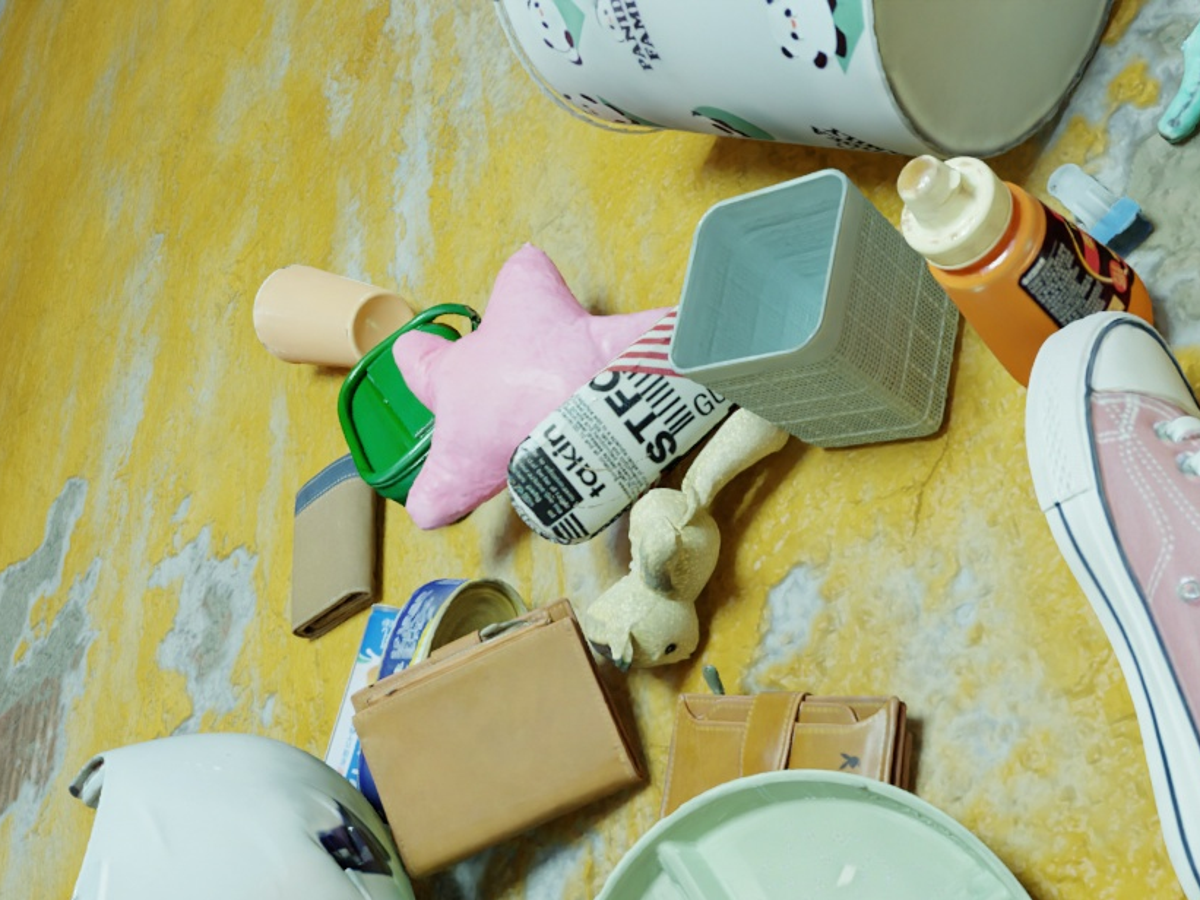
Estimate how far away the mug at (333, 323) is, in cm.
101.9
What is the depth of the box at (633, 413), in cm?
72.2
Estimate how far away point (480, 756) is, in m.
0.681
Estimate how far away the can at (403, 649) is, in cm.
76.4
